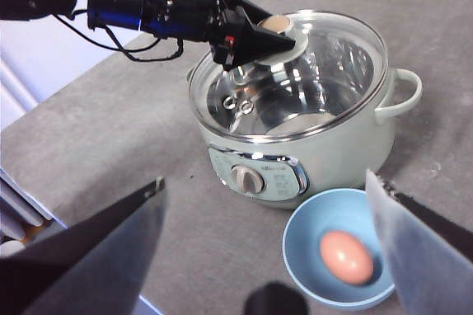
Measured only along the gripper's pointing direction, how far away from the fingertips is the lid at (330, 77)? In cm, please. 38.6 centimeters.
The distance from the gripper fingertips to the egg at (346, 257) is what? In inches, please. The gap is 10.2 inches.
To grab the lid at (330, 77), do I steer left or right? Pretty sure it's right.
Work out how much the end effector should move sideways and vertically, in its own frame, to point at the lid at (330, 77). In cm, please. Shift 8.4 centimeters right and 6.4 centimeters down.
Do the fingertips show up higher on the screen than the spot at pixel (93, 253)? Yes.
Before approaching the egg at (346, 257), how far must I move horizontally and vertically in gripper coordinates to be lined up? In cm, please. It's 7.3 centimeters right and 18.2 centimeters down.
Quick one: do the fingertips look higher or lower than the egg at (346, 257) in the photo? In the photo, the fingertips appear higher than the egg at (346, 257).
